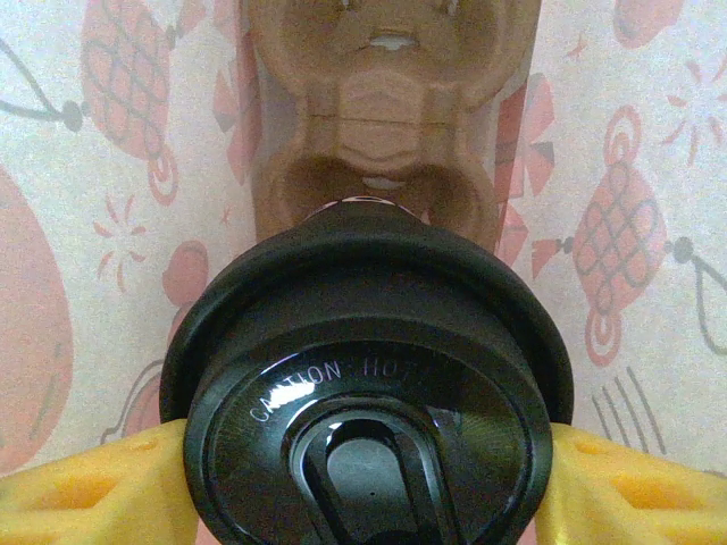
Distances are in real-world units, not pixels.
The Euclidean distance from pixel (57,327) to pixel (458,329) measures 71 millimeters.
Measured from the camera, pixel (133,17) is 100 millimeters away.
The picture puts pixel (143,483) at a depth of 69 millimeters.
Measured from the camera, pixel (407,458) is 76 millimeters away.
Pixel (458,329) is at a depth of 71 millimeters.
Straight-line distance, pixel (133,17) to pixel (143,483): 98 millimeters.
